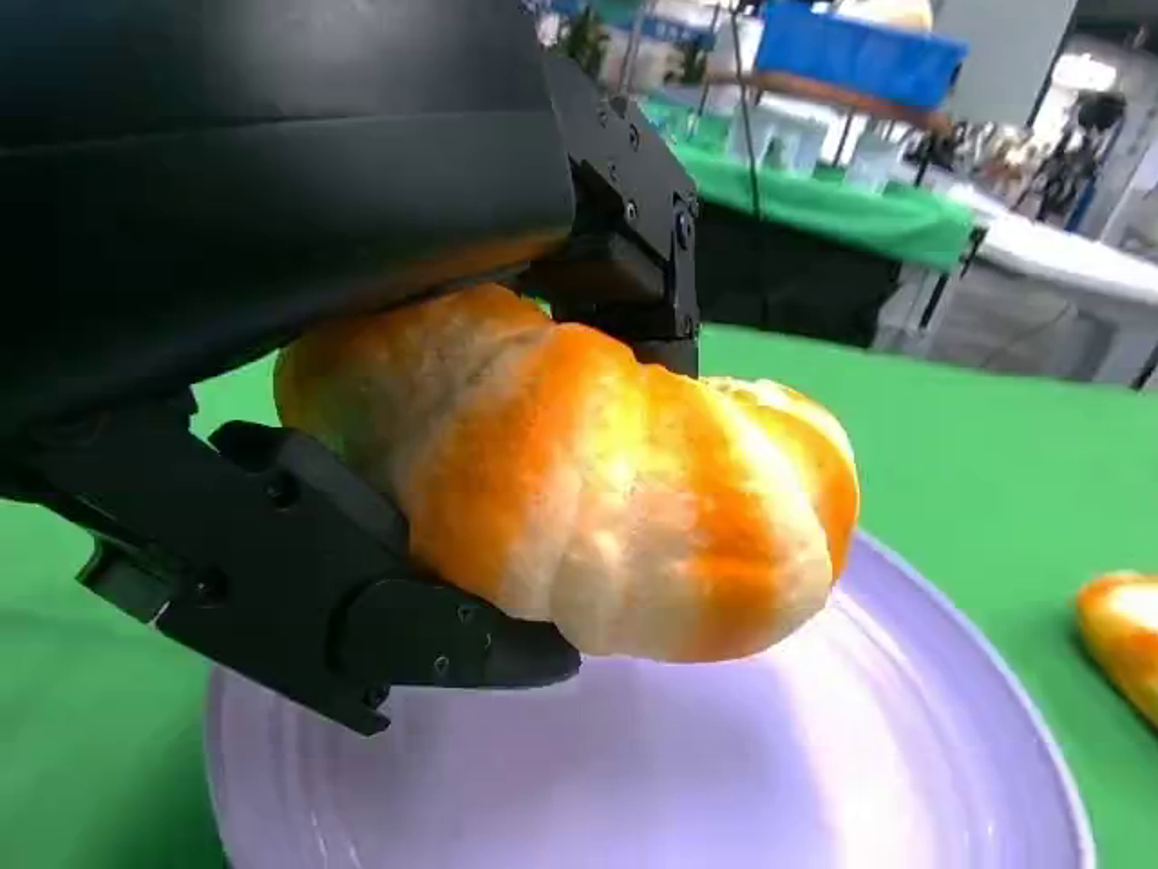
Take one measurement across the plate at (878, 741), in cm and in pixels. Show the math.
True span ≈ 18.7 cm
Opposite edges: (208, 701), (1030, 701)
Apparent span = 1030 − 208 = 822 px
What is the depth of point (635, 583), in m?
0.097
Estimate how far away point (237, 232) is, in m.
0.059
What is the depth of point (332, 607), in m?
0.085
